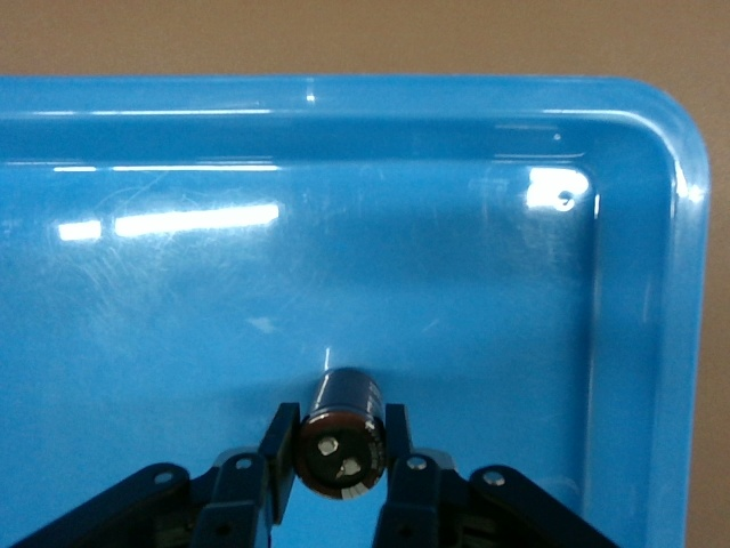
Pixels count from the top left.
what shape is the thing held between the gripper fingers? It's a short cylinder with a round, flat end facing the camera.
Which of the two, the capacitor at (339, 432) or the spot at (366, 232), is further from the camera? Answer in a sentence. Between the capacitor at (339, 432) and the spot at (366, 232), the more distant from the lens is the spot at (366, 232).
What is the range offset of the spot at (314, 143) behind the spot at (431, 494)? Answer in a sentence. Relative to the camera, the spot at (314, 143) is deeper than the spot at (431, 494) by 6.0 cm.
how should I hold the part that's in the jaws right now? Grip it gently by its sides, avoid the metal terminals.
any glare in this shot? Yes, bright light reflections on the blue surface.
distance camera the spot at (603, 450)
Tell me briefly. The spot at (603, 450) is at a depth of 18.7 cm.
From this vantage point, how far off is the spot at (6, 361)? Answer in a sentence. The z-distance from the camera to the spot at (6, 361) is 18.1 cm.
